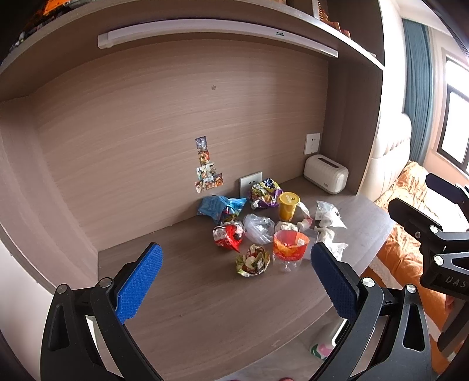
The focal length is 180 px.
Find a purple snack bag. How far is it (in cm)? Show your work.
Location: (265, 192)
Edges: (266, 178), (267, 208)
Size in the image = √((267 - 266)² + (208 - 178)²) = 30 px
Physical size ≈ 9.5 cm
Distance = focal length · physical size / size in the image = 180 · 9.5 / 30 = 57.0 cm
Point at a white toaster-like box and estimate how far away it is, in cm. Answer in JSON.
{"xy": [325, 174], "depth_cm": 59.5}
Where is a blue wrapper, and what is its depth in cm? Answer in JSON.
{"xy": [218, 206], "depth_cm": 49.2}
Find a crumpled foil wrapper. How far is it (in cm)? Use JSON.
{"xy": [252, 260], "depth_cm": 36.4}
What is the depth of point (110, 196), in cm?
37.8
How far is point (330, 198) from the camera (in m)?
0.596
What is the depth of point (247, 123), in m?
0.471
